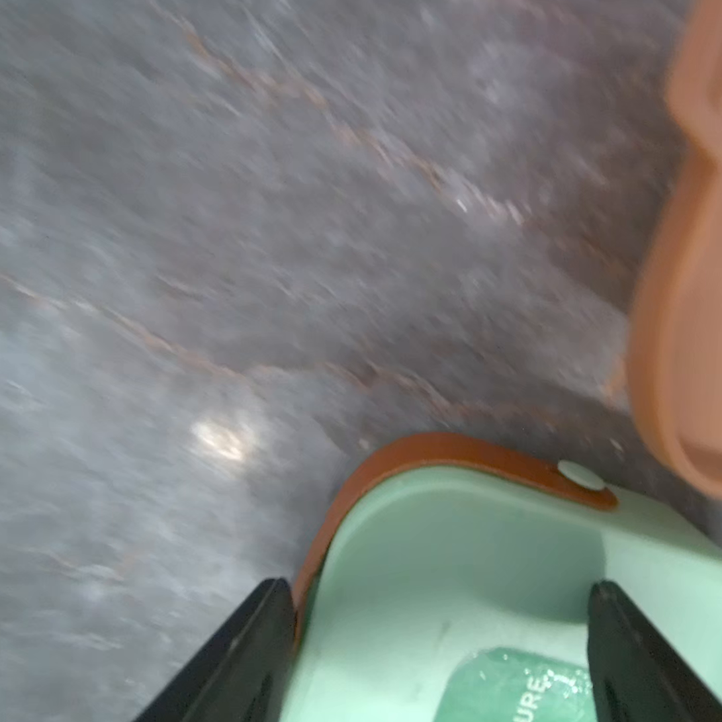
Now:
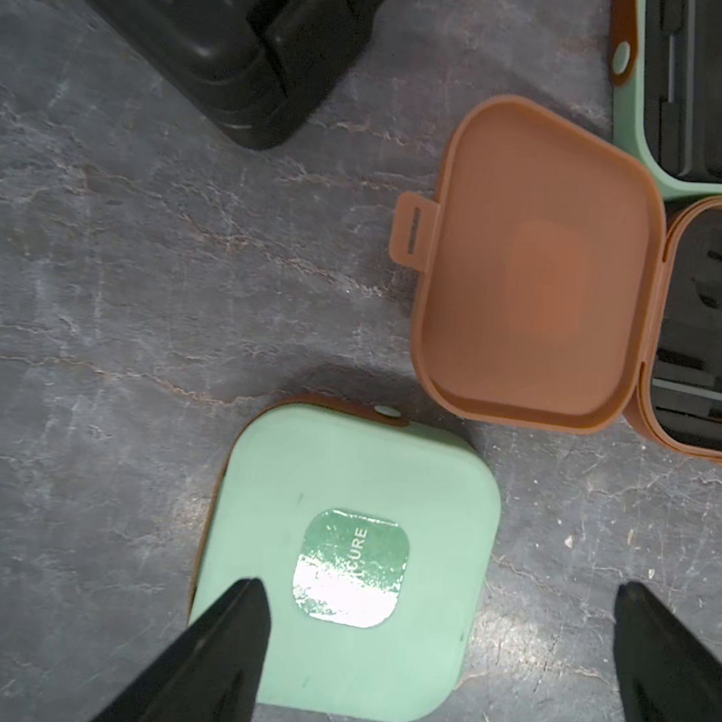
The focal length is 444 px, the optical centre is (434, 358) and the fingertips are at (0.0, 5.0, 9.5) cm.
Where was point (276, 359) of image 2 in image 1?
[328, 310]
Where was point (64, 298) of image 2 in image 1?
out of view
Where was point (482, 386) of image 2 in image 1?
out of view
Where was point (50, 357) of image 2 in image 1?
out of view
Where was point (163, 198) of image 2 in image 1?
out of view
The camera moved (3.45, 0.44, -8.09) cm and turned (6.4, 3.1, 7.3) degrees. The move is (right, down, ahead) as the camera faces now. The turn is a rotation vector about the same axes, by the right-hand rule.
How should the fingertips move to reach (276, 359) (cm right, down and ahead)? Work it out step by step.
Match in image 1: (328, 310)
Lens distortion: small
Corrected for the turn = (328, 310) rotated by (-6.4, -3.1, -7.3) degrees = (301, 375)
Parallax in x = 301 − 276 = 25 px
Pixels from centre = 301 − 434 = -133 px
Depth = (focal length × move right − pixels from centre × move ahead) / parallax = (444 × 3.45 − (-133) × (-8.09)) / 25 = (1531.8 − 1075.97) / 25 = 455.83 / 25 = 18.2 cm
Right of the camera = (x − centre x) × depth / focal length = (276 − 434) × 18.2 / 444 = -6.5 cm
Down from the camera = (y − centre y) × depth / focal length = (359 − 358) × 18.2 / 444 = 0.0 cm
Offset = (right, down, depth) − fingertips = (-6.5, 0.0, 18.2) − (0.0, 5.0, 9.5) = (-6.5, -5.0, 8.7) cm
Between the fingers? no
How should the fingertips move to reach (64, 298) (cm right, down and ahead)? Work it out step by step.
Match in image 1: out of view, so can't triangulate
Depth ≈ 17.5 cm
Right of the camera ≈ -14.7 cm
Down from the camera ≈ -2.2 cm
Offset = (right, down, depth) − fingertips = (-14.7, -2.2, 17.5) − (0.0, 5.0, 9.5) = (-14.7, -7.2, 8.0) cm
Between the fingers? no
